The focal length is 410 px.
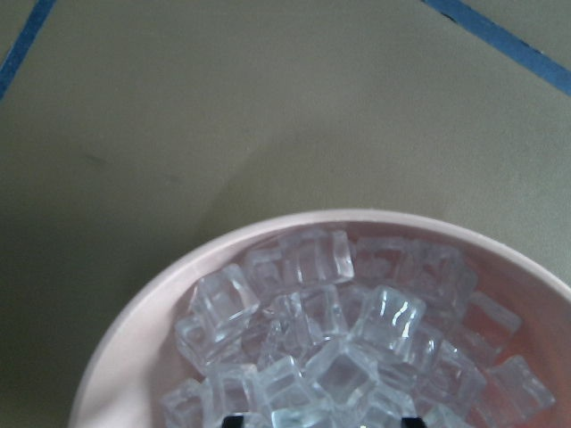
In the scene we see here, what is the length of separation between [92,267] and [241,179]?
4.06 inches

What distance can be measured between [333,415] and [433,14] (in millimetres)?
198

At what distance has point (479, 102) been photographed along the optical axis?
0.21 m

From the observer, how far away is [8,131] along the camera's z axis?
0.24 m

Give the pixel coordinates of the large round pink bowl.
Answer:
[135,357]

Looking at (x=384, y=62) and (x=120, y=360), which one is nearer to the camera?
(x=120, y=360)

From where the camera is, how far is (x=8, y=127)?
240 mm

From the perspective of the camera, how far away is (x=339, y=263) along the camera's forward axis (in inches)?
6.73

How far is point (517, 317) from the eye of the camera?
6.69 inches

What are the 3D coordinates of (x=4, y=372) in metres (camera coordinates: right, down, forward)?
(-0.174, 0.099, 0.254)

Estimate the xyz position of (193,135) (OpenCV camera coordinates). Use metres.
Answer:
(-0.052, -0.043, 0.230)

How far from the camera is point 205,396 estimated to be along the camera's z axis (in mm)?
183

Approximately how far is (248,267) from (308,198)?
6.7 centimetres

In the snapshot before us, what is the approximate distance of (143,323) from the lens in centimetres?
15.5

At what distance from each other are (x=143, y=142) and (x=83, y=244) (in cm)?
7.1

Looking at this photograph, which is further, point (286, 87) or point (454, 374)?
point (286, 87)

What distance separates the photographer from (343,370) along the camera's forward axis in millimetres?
166

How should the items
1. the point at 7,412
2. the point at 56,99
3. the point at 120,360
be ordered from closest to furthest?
the point at 120,360 → the point at 56,99 → the point at 7,412
